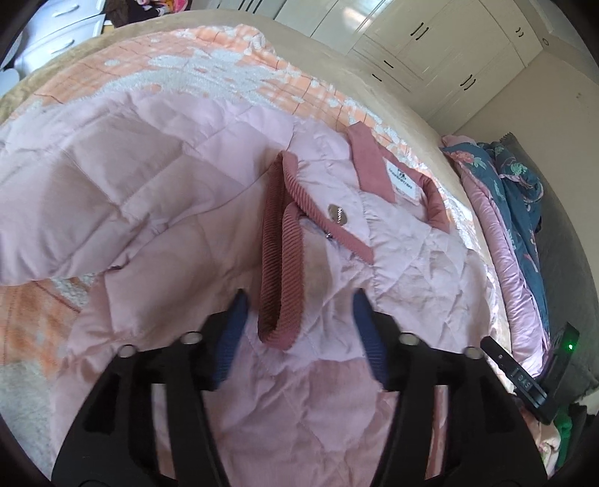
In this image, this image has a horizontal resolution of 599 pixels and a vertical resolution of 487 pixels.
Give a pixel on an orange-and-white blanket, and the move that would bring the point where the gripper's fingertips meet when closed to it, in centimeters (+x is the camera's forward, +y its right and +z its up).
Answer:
(210, 63), offset (13.7, -14.2, 31.4)

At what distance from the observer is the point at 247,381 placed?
0.333ft

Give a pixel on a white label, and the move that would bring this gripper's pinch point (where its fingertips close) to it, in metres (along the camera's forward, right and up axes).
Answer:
(403, 178), offset (0.207, 0.168, 0.131)

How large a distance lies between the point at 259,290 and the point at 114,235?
0.09 metres

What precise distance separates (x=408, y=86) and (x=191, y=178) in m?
2.65

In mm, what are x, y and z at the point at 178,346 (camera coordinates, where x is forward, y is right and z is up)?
(68, -43, -39)

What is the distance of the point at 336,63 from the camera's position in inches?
30.51

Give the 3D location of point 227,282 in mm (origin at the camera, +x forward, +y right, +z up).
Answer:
(123, -40, -24)

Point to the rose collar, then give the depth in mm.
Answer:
(370, 165), 266 mm

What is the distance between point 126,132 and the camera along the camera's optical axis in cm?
9.9

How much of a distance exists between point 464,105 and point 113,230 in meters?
3.06

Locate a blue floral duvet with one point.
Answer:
(517, 187)

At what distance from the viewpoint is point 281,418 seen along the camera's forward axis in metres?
0.10

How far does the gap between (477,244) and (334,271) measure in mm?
686

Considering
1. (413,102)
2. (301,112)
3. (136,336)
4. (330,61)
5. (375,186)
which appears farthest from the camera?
(413,102)

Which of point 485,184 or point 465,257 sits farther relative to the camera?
point 485,184

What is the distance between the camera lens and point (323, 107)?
0.37 m

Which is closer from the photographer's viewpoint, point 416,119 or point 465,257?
point 465,257

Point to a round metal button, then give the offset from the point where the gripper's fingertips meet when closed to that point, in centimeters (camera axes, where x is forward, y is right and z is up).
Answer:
(337, 215), offset (1.8, 2.5, 5.0)

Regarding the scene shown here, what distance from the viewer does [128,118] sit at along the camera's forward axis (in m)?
0.11

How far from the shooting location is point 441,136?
56.29 inches

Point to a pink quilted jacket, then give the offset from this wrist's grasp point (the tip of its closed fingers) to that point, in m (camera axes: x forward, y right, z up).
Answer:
(157, 210), offset (-0.024, -0.076, 0.050)

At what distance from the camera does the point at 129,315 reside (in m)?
0.09
